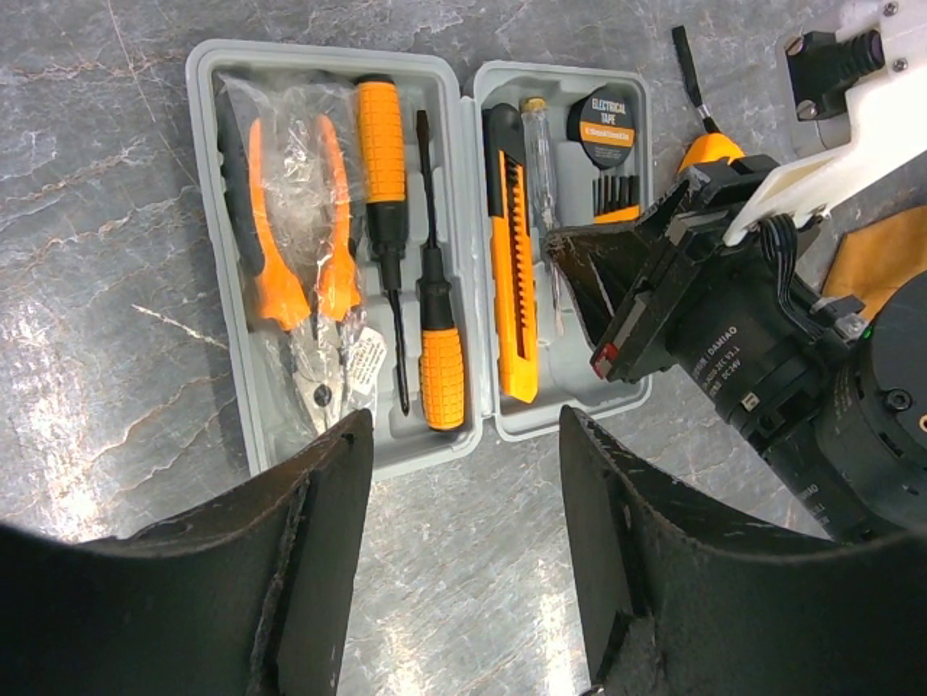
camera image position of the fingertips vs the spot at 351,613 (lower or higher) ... higher
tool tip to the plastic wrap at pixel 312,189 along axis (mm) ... 132
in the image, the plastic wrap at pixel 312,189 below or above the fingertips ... above
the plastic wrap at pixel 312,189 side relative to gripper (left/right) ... left
